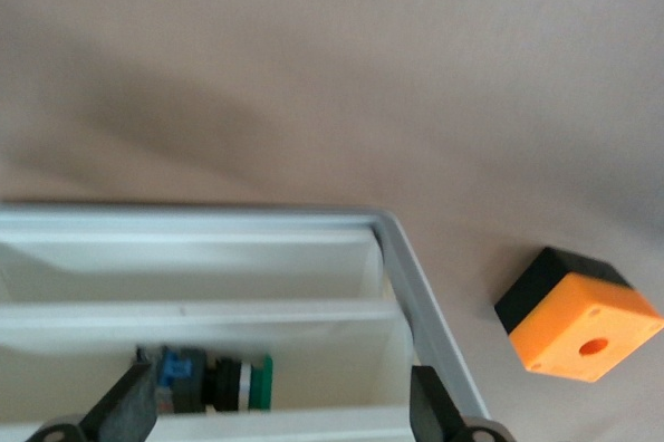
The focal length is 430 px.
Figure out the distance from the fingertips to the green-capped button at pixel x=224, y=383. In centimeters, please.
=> 8.1 cm
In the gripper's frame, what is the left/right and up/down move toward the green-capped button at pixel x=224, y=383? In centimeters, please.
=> 3.6 cm left, 2.9 cm down
